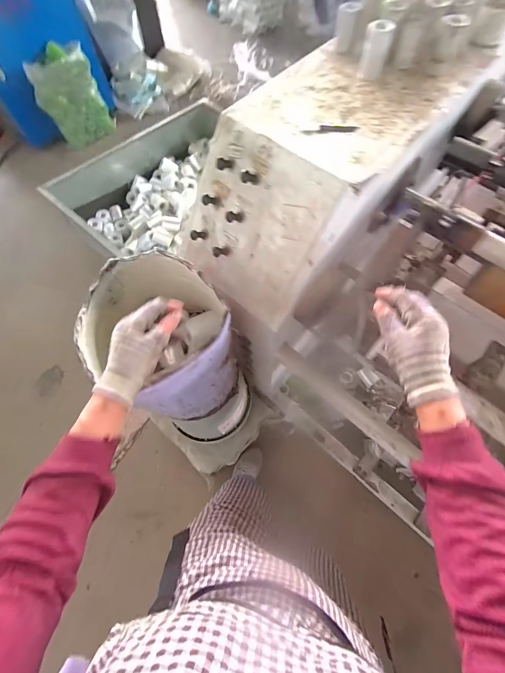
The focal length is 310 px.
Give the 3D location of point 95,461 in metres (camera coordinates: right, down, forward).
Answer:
(-0.174, 0.137, 0.352)

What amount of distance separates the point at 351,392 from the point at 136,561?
1028 mm

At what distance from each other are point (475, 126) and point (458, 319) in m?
1.069

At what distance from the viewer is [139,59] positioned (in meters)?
1.957

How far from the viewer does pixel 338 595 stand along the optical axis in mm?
630

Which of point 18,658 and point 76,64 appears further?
point 76,64

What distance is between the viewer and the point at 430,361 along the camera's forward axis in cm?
34.0

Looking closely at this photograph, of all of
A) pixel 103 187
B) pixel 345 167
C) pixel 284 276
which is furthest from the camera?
pixel 103 187

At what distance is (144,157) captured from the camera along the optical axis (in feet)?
5.305

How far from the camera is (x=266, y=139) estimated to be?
555 millimetres

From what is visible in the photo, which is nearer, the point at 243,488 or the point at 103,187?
the point at 243,488

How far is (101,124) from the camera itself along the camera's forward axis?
1.947 metres

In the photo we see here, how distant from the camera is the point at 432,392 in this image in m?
0.332

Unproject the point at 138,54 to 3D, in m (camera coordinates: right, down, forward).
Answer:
(-0.737, -1.817, 1.937)

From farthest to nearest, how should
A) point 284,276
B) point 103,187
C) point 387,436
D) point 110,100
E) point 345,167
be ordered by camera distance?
point 110,100, point 103,187, point 387,436, point 284,276, point 345,167

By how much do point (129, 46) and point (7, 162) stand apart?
104.3 cm

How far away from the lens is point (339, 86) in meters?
0.615

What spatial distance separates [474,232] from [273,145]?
1.275ft

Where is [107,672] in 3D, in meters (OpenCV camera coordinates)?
(-0.089, 0.207, 0.202)

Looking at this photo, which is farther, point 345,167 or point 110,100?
point 110,100

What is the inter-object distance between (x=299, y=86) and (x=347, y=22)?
178 millimetres

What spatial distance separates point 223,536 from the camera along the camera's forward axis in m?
0.525

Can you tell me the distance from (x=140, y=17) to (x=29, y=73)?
792mm
